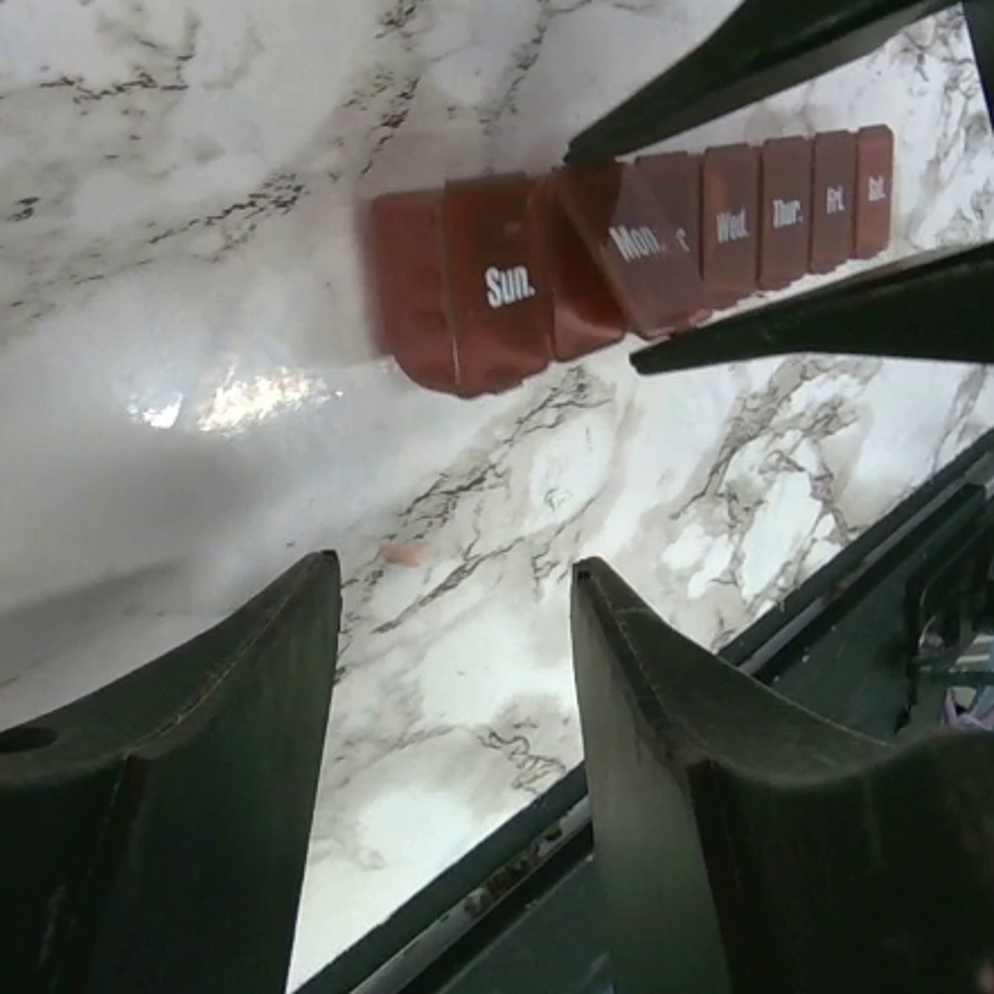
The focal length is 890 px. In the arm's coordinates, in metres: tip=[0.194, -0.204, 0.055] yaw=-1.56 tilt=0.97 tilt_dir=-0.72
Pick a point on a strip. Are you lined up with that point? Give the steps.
Strip: at (508, 285)
Where the gripper would land, going straight down: (309, 524)
Gap right in the image ≈ 0.027 m
Gap up in the image ≈ 0.048 m
Image right, in the arm's axes = (cos(yaw), sin(yaw)) = (cos(-1.56), sin(-1.56)) = (0.011, -1.000)
Image up, in the arm's axes = (-sin(yaw), cos(yaw)) = (1.000, 0.011)
Move = gap right × image right + gap up × image up = 0.027 × (0.011, -1.000) + 0.048 × (1.000, 0.011) = (0.048, -0.026) m
Target = tip + move = (0.194, -0.204) + (0.048, -0.026) = (0.242, -0.230) m
Length of the move = √(0.048² + (-0.026)²) = 0.055 m
Lined up (within 0.02 m)? 0.055 ≥ 0.02, so no
